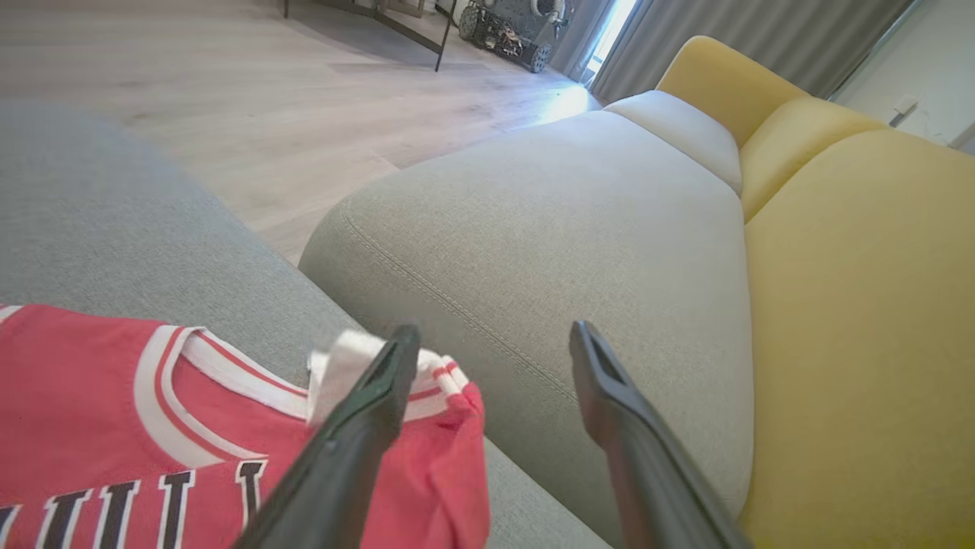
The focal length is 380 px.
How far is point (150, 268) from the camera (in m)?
0.236
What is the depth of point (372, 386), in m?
0.085
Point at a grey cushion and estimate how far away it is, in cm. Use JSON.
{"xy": [567, 223], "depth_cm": 50.1}
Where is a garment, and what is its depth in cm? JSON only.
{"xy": [154, 431], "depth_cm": 16.9}
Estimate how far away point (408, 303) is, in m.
0.383
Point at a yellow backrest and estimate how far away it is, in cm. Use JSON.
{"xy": [861, 233], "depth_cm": 54.9}
